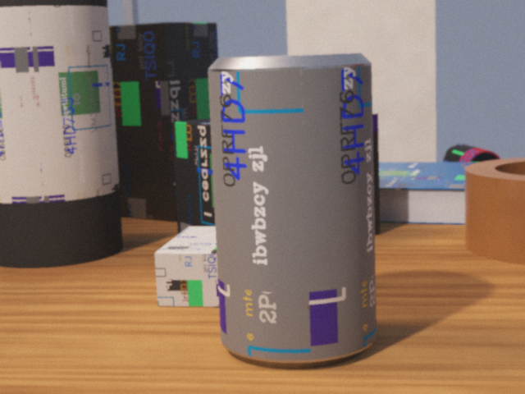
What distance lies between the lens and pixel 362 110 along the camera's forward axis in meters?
0.348

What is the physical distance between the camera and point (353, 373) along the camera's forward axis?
347mm

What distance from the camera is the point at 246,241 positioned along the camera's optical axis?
1.142 ft

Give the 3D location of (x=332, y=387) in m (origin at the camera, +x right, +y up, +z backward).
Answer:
(0.026, -0.071, -0.333)

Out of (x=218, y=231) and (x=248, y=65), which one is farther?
(x=218, y=231)

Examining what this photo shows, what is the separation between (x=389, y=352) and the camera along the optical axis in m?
0.369

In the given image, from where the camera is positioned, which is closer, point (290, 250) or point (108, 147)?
point (290, 250)

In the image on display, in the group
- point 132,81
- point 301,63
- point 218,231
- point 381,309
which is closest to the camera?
point 301,63

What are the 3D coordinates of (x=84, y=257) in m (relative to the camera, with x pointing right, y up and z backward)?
(-0.109, -0.037, -0.550)

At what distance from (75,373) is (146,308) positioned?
0.302ft

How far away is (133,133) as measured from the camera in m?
0.683

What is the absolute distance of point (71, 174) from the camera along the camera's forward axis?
54.0cm

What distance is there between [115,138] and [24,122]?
6.5cm

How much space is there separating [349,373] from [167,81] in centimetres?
36.1

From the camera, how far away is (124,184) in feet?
2.283

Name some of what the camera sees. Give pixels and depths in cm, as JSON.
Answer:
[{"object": "can", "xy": [294, 208], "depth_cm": 33.9}]

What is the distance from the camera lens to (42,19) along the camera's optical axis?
1.708 feet

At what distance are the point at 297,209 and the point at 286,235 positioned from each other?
0.43 inches
